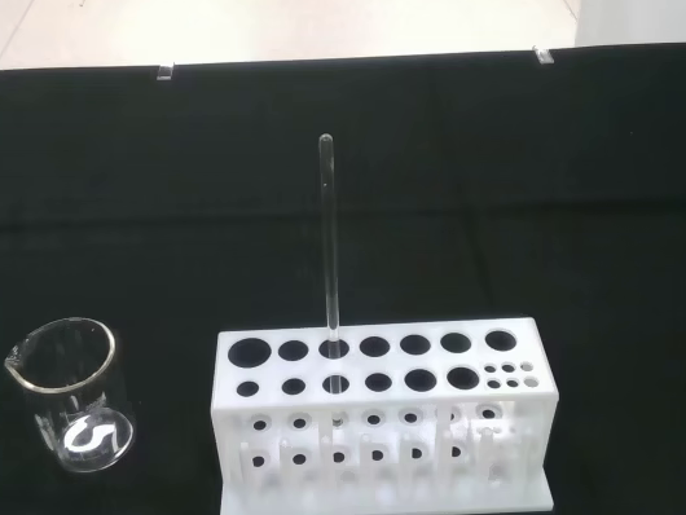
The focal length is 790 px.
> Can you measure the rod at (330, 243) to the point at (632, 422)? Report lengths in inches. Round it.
Close to 11 inches.
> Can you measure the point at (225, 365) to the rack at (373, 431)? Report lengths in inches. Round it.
Close to 5 inches.
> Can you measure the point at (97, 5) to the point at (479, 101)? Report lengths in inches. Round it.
Close to 88 inches.
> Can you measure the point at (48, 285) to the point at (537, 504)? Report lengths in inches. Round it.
Close to 18 inches.
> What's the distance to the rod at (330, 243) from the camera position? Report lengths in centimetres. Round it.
Roughly 51 centimetres from the viewpoint.
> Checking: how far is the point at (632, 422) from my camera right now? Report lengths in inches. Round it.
Depth: 24 inches.
